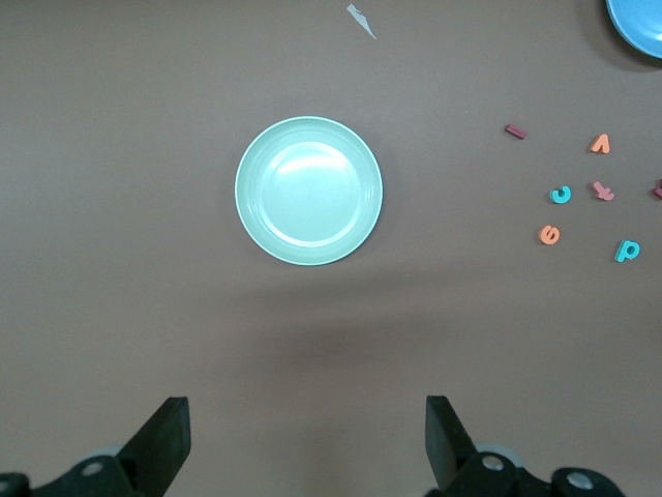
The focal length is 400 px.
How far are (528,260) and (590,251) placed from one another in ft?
0.288

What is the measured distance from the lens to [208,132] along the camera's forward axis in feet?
1.806

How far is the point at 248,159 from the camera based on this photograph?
0.536 metres

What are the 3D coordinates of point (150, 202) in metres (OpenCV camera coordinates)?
(-0.261, -0.072, 0.567)

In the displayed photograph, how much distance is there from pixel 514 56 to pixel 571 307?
357 millimetres

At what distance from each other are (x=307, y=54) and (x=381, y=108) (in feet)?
0.397

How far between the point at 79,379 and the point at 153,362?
4.81 inches

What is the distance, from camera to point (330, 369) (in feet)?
1.956

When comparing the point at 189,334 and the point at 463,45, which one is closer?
the point at 463,45

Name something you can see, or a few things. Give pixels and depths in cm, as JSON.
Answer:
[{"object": "green plate", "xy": [308, 188], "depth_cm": 55.3}]

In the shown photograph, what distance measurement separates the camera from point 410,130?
54.4 cm

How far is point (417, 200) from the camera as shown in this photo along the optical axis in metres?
0.558

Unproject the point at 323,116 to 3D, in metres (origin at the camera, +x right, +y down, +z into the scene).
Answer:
(-0.015, -0.185, 0.544)

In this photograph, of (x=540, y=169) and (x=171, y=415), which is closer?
(x=171, y=415)

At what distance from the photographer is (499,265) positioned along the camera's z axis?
0.568 m

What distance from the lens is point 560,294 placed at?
0.572 m

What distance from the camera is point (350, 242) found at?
55.0 centimetres

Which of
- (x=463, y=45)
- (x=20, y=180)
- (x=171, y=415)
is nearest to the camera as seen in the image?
(x=171, y=415)
